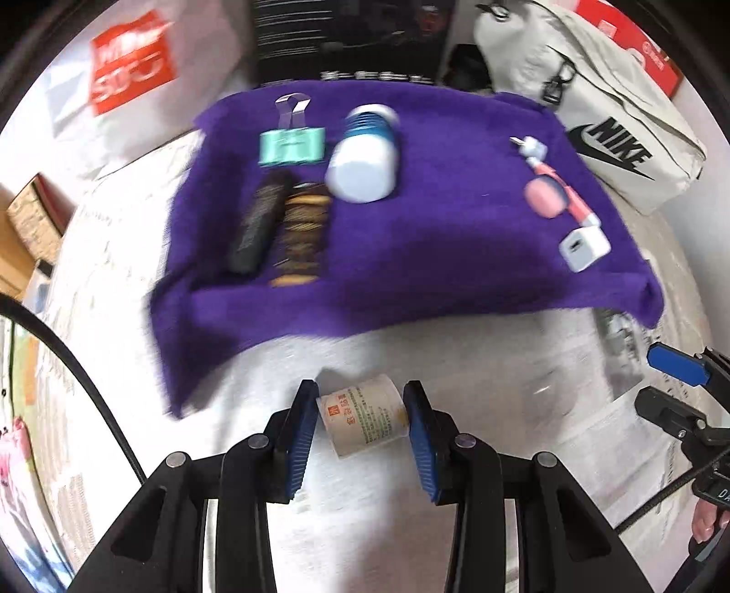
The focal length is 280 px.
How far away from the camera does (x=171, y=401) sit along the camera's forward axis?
0.100 metres

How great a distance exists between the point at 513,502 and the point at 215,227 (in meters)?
0.224

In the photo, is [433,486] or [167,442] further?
[167,442]

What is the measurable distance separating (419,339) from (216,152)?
0.597ft

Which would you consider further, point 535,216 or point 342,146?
point 535,216

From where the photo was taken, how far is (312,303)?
11.2cm

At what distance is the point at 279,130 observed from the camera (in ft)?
0.537

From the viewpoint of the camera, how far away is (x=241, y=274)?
5.44 inches

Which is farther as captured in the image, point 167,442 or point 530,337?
point 530,337

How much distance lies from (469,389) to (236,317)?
0.119 meters

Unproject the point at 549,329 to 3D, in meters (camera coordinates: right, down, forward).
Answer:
(0.121, 0.008, 0.151)

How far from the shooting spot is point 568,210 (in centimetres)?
18.5

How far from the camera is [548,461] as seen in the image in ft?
0.201

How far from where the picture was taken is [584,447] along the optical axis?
0.403 feet

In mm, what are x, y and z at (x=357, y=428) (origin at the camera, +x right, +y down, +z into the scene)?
(-1, 42, 99)

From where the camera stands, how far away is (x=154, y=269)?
0.150 metres

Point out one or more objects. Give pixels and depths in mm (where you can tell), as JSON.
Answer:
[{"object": "black box", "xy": [351, 36]}, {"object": "white Nike bag", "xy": [607, 136]}, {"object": "blue-and-white bottle", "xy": [365, 168], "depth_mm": 141}, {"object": "purple towel", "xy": [434, 255], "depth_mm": 157}, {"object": "white charger", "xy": [583, 248], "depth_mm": 147}, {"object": "teal binder clip", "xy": [292, 143], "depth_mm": 169}]

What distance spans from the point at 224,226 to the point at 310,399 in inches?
4.51
